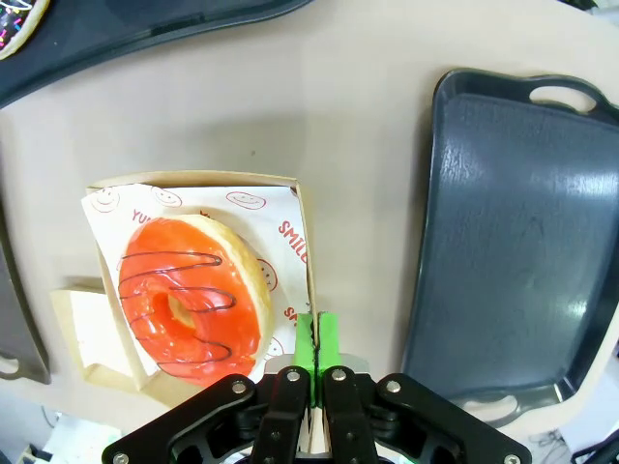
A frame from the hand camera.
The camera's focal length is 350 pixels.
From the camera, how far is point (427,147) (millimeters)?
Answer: Looks like 279 millimeters.
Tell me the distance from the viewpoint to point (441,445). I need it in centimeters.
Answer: It's roughly 7.7 centimeters from the lens.
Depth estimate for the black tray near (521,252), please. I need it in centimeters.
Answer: 31.4 centimeters from the camera.
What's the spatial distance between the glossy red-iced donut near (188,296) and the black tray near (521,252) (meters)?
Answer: 0.317 meters or so.
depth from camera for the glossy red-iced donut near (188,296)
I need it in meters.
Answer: About 0.137 meters from the camera.
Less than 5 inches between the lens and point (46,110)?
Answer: No
